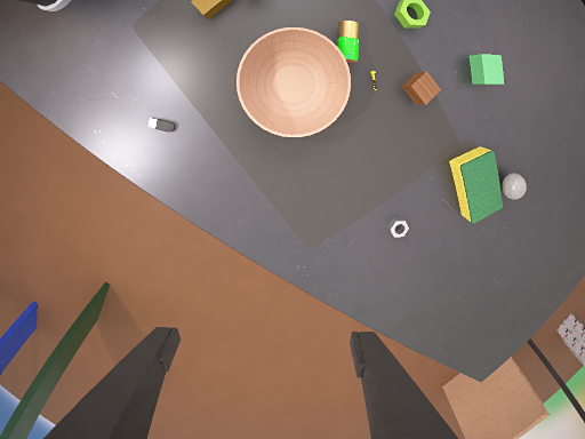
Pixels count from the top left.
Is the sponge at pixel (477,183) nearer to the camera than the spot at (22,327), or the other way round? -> The sponge at pixel (477,183)
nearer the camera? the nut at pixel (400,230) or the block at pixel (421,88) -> The block
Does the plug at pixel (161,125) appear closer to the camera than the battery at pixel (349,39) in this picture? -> Nope
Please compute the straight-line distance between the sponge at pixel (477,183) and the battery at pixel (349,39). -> Around 0.262 m
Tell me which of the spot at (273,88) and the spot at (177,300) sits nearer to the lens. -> The spot at (273,88)
